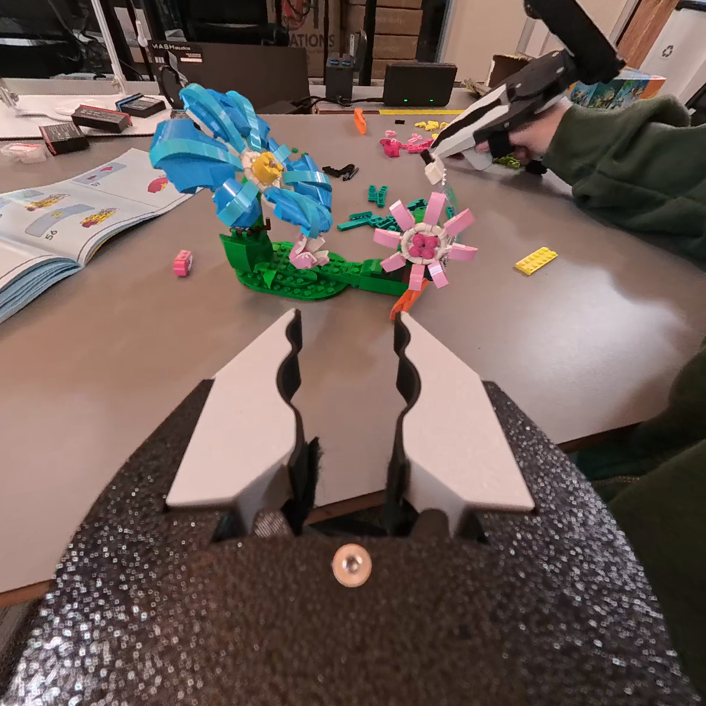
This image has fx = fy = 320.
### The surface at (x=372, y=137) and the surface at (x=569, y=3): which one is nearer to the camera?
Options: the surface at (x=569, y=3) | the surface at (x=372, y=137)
the surface at (x=569, y=3)

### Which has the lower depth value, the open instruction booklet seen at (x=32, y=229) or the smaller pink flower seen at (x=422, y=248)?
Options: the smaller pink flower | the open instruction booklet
the smaller pink flower

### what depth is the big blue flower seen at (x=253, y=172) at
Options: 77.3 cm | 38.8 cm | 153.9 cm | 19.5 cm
19.5 cm

